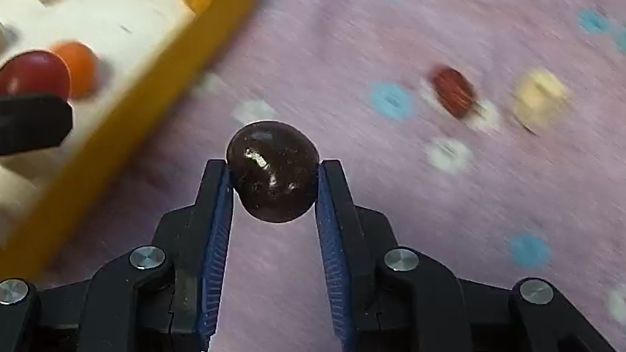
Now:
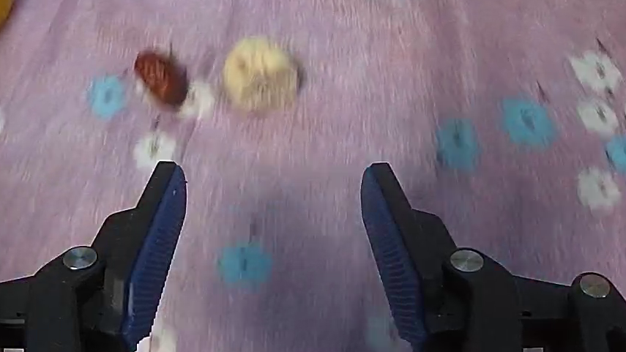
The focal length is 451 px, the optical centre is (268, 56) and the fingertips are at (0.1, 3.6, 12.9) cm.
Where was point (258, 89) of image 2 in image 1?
[545, 111]
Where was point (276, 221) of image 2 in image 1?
[550, 216]
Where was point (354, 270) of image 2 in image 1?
[603, 256]
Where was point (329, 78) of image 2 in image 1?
[577, 110]
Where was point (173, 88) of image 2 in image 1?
[469, 103]
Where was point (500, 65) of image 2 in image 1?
out of view
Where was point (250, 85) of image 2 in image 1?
[544, 109]
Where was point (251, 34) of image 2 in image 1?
[526, 67]
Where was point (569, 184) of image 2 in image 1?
out of view
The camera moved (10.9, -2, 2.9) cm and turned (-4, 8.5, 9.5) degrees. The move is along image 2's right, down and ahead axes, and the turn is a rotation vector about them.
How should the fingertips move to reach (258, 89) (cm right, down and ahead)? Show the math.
Match in image 1: (545, 111)
Lens distortion: too large to triangulate
Estimated depth ≈ 17.6 cm
Right of the camera = (x - centre x) * depth / focal length = (258 - 268) * 17.6 / 451 = -0.4 cm
Down from the camera = (y - centre y) * depth / focal length = (89 - 56) * 17.6 / 451 = 1.3 cm
From the fingertips = (right, down, depth) - fingertips = (-0.4, 1.3, 17.6) - (0.1, 3.6, 12.9) = (-0.5, -2.3, 4.7) cm
Would the fingertips close on that exact spot? no
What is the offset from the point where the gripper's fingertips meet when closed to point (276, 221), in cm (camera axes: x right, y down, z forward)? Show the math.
Match in image 1: (550, 216)
Lens distortion: too large to triangulate
Estimated depth ≈ 15.8 cm
Right of the camera ≈ 0.3 cm
Down from the camera ≈ 6.1 cm
From the fingertips = (right, down, depth) - fingertips = (0.3, 6.1, 15.8) - (0.1, 3.6, 12.9) = (0.2, 2.5, 2.9) cm
Would the fingertips close on that exact spot? no
